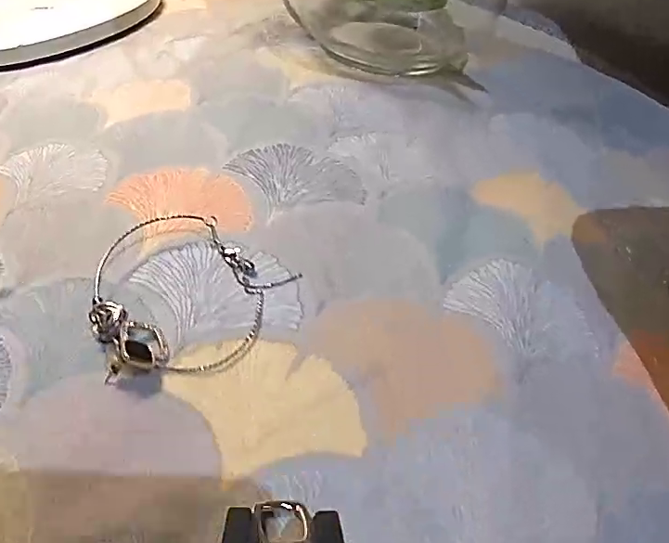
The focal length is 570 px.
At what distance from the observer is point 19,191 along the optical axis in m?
0.214

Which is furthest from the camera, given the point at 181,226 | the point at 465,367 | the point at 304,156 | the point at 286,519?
the point at 304,156

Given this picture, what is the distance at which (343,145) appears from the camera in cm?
25.2

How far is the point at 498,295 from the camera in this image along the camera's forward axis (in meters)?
0.194

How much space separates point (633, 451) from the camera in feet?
0.507

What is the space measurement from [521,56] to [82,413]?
0.334m

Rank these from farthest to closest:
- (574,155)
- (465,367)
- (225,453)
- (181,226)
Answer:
1. (574,155)
2. (181,226)
3. (465,367)
4. (225,453)

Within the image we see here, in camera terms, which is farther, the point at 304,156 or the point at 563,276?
the point at 304,156

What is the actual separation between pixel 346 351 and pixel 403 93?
0.177m

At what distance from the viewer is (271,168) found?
0.767 ft

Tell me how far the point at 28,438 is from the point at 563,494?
152 millimetres

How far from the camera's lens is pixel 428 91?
301mm

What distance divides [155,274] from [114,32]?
22.6 cm

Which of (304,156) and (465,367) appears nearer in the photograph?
(465,367)

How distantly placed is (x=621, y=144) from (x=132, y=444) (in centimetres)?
29.2

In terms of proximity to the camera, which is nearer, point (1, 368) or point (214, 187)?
point (1, 368)

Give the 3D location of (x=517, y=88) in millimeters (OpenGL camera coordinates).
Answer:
(109, 113, -320)

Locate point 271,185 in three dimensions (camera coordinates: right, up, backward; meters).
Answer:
(-0.025, 0.035, -0.226)

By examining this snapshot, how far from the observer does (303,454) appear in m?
0.144

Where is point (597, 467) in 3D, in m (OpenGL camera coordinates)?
(0.079, -0.054, -0.149)

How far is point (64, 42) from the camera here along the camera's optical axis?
0.307 metres

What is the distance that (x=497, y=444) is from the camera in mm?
152

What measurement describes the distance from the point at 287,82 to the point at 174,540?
0.779 feet
